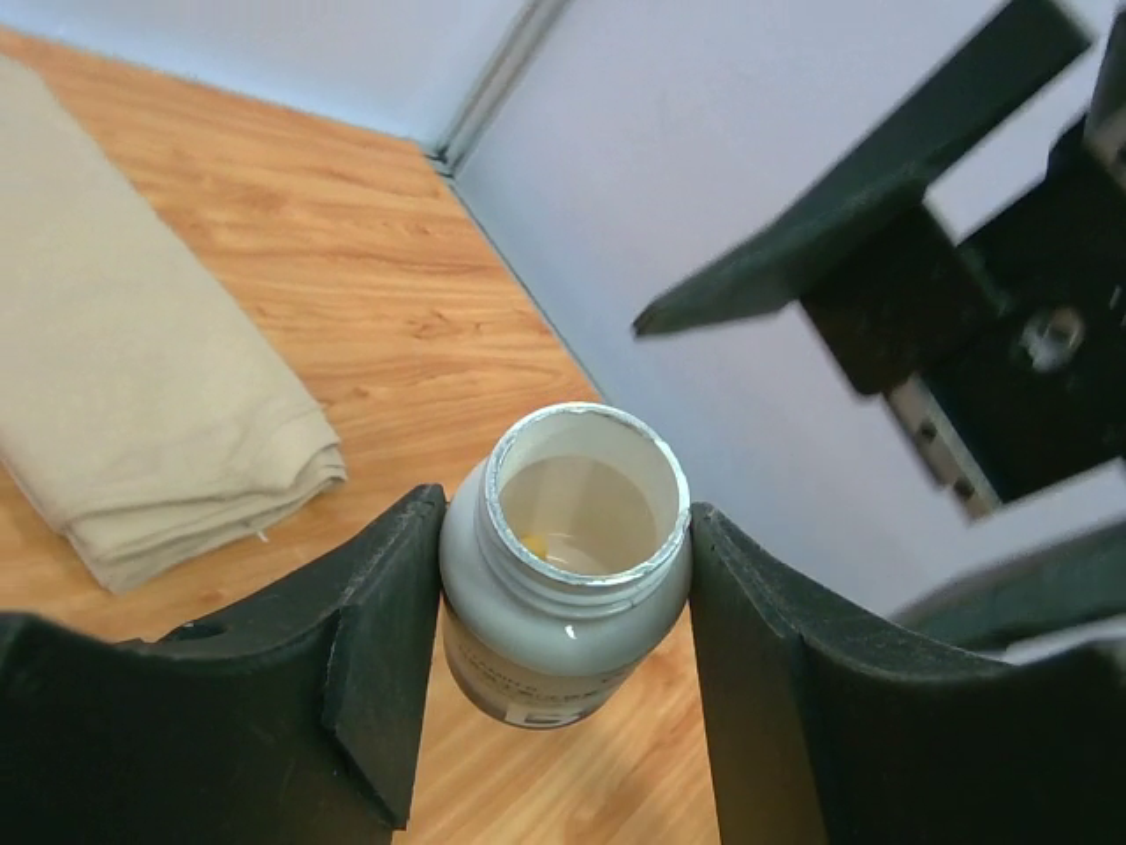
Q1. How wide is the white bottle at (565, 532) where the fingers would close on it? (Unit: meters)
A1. About 0.045 meters.

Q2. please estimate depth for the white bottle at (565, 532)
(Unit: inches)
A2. It's 5.7 inches away.

